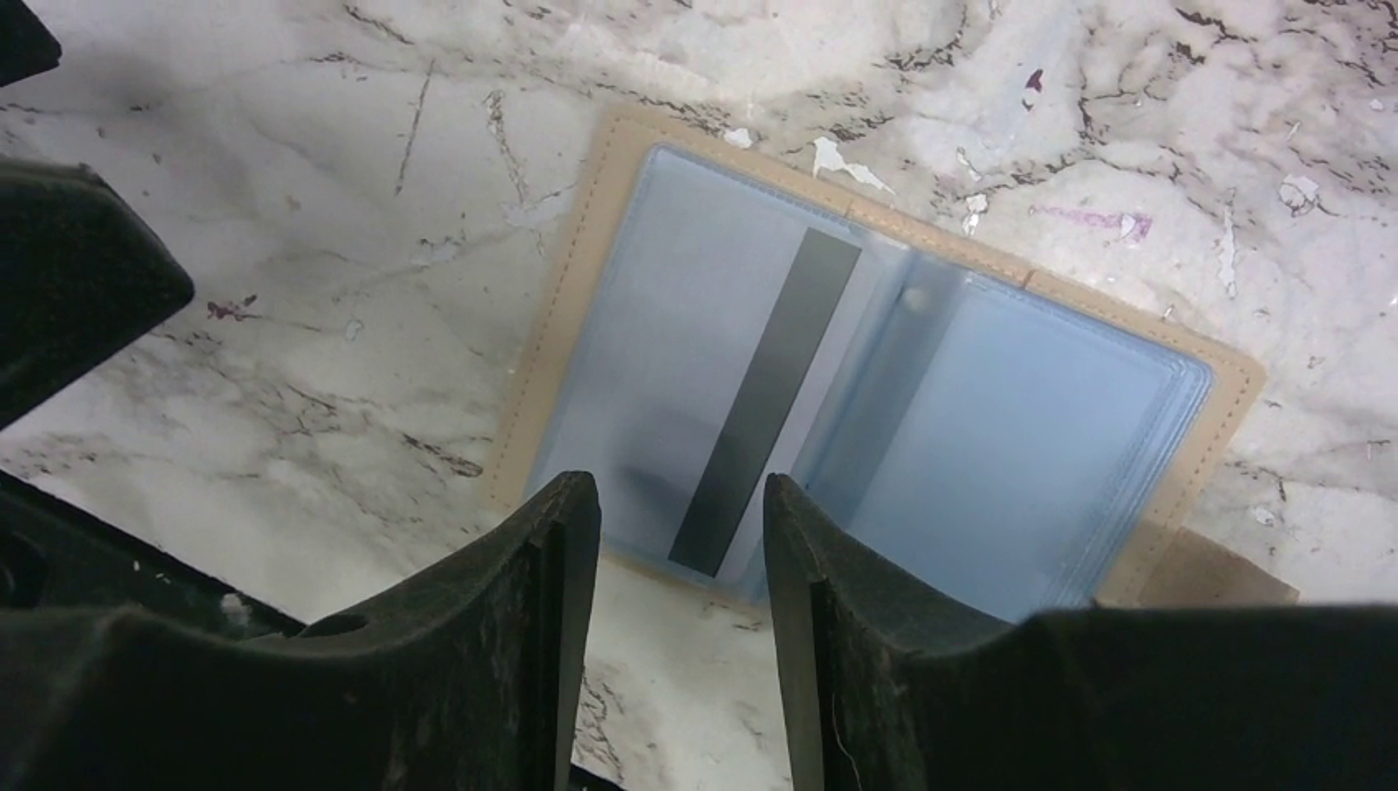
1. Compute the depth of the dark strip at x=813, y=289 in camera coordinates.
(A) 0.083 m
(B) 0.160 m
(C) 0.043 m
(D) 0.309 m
(B) 0.160 m
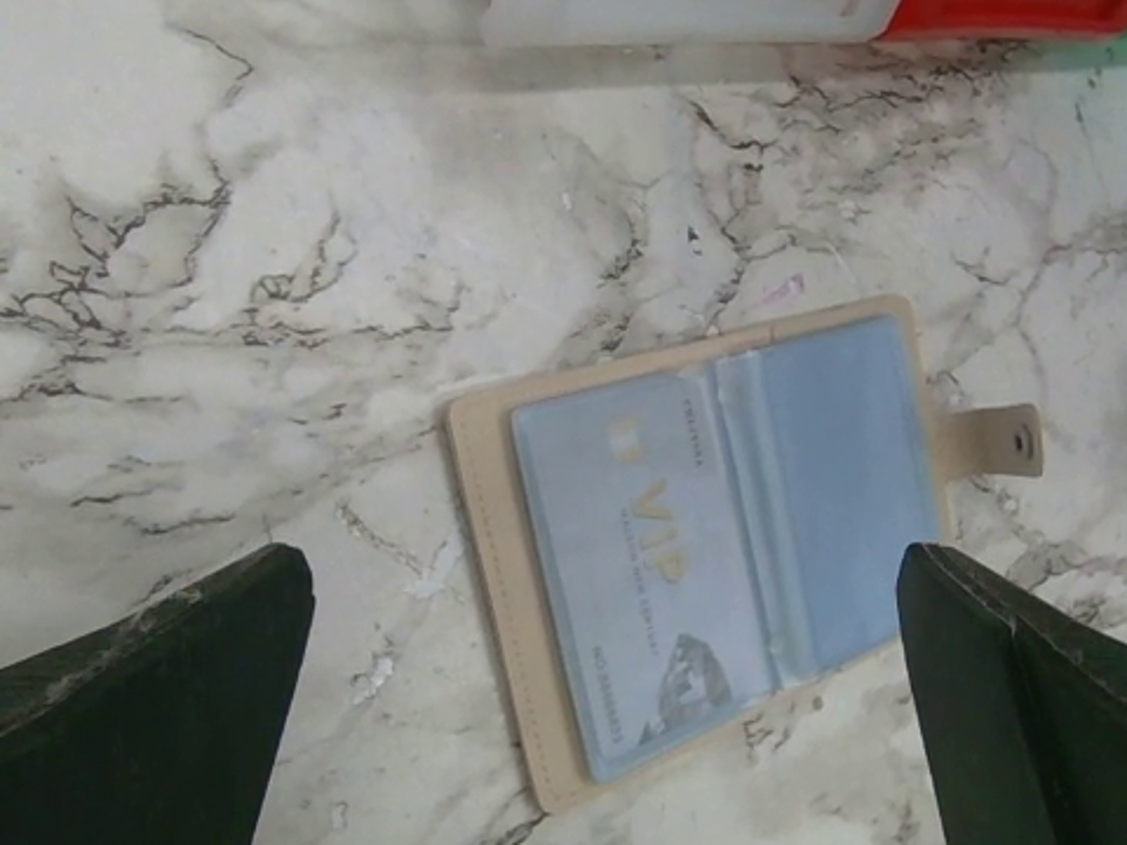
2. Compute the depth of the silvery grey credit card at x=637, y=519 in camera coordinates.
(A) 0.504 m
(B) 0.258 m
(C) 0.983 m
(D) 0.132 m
(B) 0.258 m
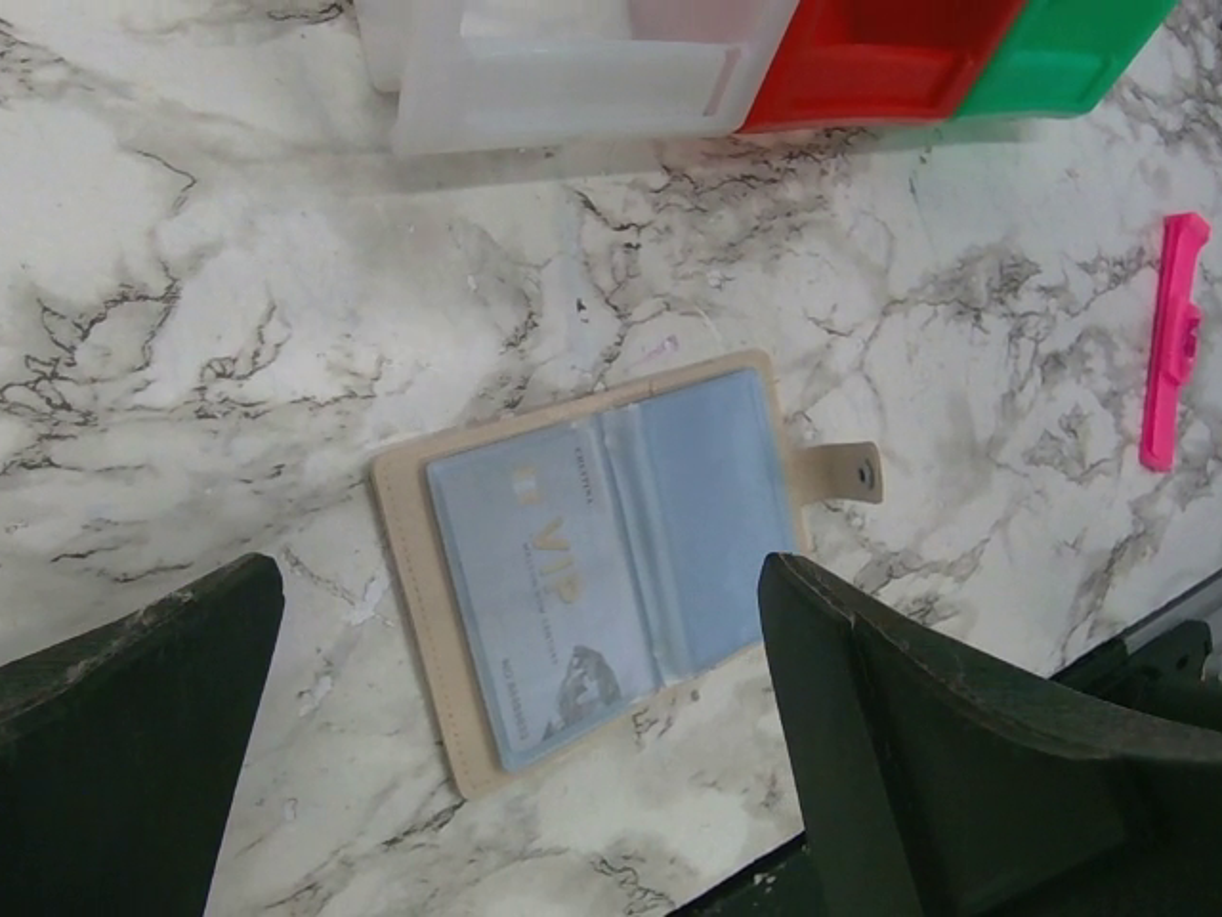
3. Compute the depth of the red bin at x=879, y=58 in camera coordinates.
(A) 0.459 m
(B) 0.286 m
(B) 0.286 m
